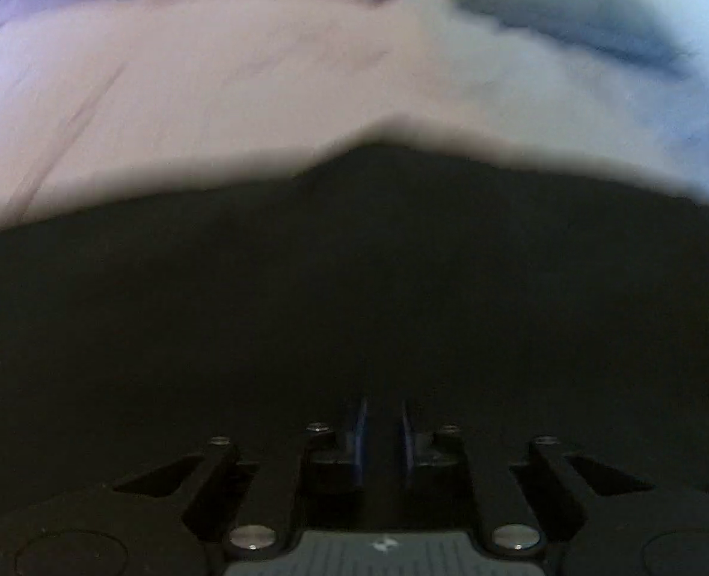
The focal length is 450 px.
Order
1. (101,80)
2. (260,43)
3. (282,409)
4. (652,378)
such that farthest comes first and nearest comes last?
(260,43), (101,80), (652,378), (282,409)

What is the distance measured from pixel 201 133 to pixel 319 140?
0.09 meters

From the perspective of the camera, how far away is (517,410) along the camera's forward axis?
17.5 centimetres

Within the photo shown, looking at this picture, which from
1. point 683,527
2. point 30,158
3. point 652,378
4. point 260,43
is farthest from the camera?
point 260,43

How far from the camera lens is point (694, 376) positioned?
197mm

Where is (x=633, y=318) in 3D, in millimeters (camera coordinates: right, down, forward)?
(153, 16, 215)

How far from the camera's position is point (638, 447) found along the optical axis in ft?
0.56

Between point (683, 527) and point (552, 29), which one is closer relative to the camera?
point (683, 527)

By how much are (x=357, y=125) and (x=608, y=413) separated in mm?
277

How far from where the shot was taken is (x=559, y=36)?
572 millimetres

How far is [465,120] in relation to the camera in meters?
0.39

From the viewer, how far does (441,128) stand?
367 millimetres

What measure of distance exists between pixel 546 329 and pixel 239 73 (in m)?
0.34

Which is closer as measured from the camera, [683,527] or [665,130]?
[683,527]

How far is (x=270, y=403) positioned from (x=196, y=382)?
0.03 m

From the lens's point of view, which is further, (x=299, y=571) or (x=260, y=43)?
(x=260, y=43)

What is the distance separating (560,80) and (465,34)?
14.4 centimetres

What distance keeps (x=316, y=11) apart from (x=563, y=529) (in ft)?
1.95

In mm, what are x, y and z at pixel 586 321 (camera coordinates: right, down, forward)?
(117, 17, 208)

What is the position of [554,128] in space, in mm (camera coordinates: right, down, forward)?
(203, -166, 412)

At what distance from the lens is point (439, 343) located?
189mm

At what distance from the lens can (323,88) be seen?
381 millimetres

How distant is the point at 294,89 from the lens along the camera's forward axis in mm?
371
